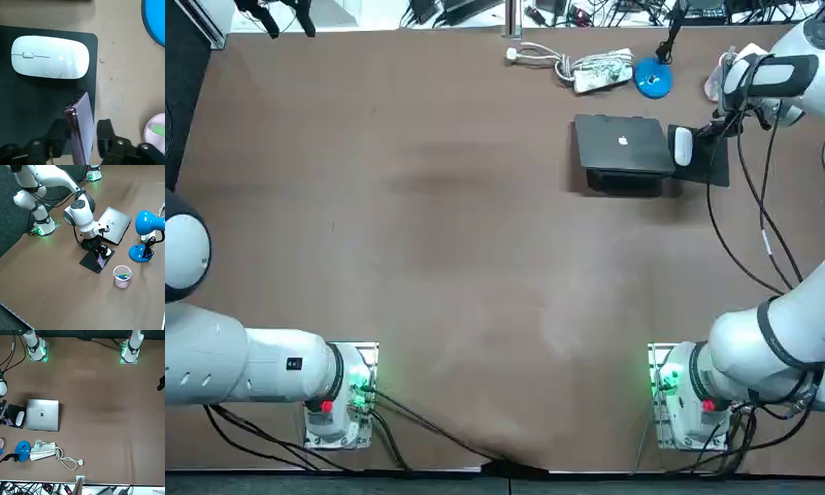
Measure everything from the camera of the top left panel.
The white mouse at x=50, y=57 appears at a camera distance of 190 mm.
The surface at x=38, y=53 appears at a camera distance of 189 mm.
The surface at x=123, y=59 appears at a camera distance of 227 mm.
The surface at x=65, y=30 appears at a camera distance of 212 mm.
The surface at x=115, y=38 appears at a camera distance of 222 mm.
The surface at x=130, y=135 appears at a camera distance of 243 mm.
